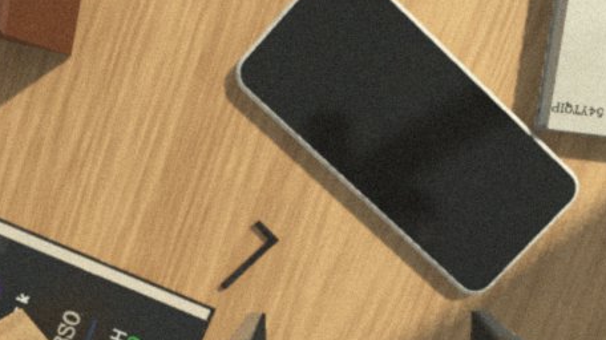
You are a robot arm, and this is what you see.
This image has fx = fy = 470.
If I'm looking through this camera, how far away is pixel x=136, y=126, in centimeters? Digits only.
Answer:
20.7
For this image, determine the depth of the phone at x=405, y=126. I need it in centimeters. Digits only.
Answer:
19.3
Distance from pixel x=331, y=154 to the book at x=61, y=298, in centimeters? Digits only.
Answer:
12.5
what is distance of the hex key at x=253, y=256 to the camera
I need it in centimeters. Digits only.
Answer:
20.5
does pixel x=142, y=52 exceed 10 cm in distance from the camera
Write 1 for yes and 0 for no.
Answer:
1
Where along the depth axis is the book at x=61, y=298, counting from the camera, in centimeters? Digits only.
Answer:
19.8
